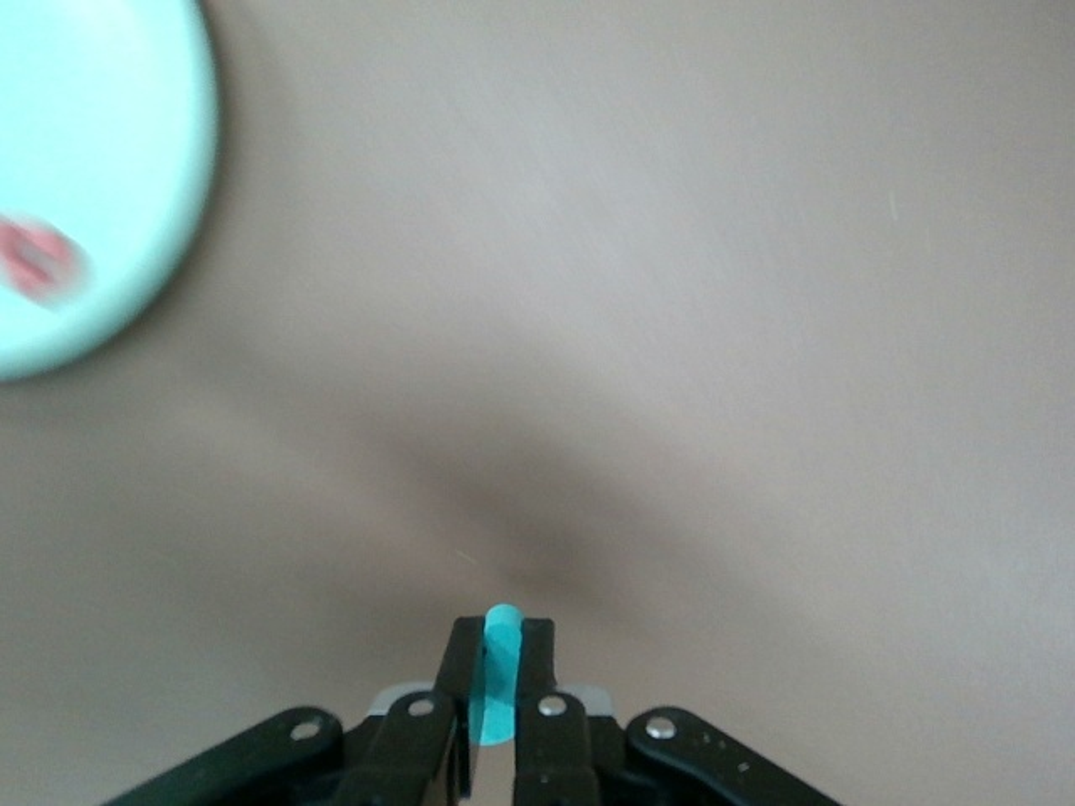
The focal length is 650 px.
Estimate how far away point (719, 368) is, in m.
0.25
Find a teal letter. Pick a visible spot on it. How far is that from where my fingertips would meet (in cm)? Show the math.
Where the fingertips would meet: at (501, 656), depth ≈ 16.4 cm
Teal letter: at (496, 674), depth ≈ 15.1 cm
Forward = object depth - fingertip depth = 15.1 - 16.4 = -1.3 cm
Right of the fingertips ≈ 0.0 cm
Down from the fingertips ≈ -0.1 cm
Straight-line distance = √(forward² + right² + down²) = √((-1.3)² + 0.0² + (-0.1)²) = 1.3 cm
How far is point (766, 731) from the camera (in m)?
0.27
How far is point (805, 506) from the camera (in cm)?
25.7
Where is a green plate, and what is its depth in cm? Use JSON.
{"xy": [101, 101], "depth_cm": 23.3}
